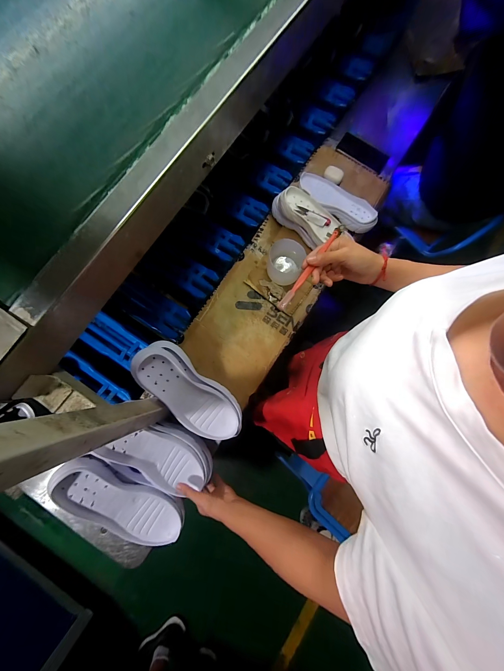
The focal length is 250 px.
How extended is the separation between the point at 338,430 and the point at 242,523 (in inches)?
12.06

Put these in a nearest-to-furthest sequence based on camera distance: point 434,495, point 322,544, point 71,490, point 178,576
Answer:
point 434,495, point 322,544, point 71,490, point 178,576

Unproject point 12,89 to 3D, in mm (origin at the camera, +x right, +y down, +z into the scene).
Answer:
(-344, -353, 352)

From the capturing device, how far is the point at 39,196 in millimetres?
319

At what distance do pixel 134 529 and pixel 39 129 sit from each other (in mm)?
710

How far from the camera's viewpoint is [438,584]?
145 millimetres

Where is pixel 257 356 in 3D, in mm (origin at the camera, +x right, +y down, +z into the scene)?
(15, 56, 653)

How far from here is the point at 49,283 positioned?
0.30m

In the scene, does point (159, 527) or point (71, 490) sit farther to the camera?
point (159, 527)

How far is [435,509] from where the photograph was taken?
161 millimetres

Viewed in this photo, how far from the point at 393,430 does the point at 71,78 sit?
610 millimetres

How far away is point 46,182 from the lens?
32.1 centimetres

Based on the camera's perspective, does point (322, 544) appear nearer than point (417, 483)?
No

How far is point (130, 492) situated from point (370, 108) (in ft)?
4.53

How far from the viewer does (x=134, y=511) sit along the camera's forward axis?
52.5 centimetres

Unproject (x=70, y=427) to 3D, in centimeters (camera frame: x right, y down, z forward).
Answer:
(-19.5, 9.9, 26.5)

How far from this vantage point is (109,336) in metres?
0.70

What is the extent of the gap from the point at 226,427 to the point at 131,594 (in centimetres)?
136.3

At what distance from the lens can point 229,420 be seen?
0.57 m

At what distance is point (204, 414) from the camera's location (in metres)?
0.56

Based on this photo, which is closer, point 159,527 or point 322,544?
point 322,544

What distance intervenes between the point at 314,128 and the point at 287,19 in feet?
1.81

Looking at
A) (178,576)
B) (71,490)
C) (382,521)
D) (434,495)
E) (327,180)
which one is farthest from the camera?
(178,576)
